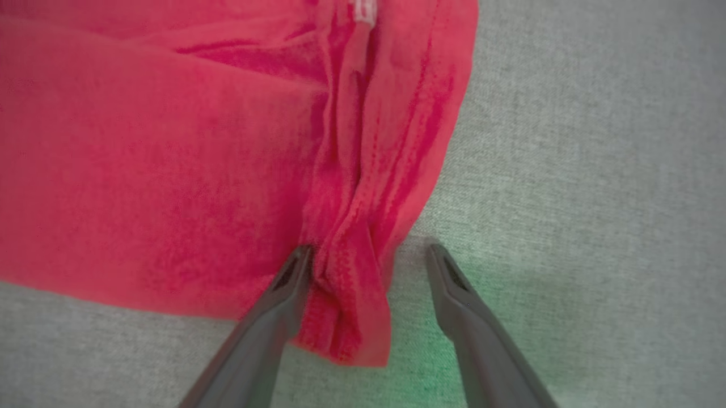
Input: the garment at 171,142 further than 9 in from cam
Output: No
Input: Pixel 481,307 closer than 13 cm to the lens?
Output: Yes
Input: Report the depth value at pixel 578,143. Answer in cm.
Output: The depth is 11.0 cm.
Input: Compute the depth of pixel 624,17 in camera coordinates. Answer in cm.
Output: Its depth is about 12.4 cm.
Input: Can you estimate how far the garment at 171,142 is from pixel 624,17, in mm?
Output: About 201 mm apart.
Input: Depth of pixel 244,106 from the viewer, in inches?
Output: Roughly 3.7 in from the viewpoint.
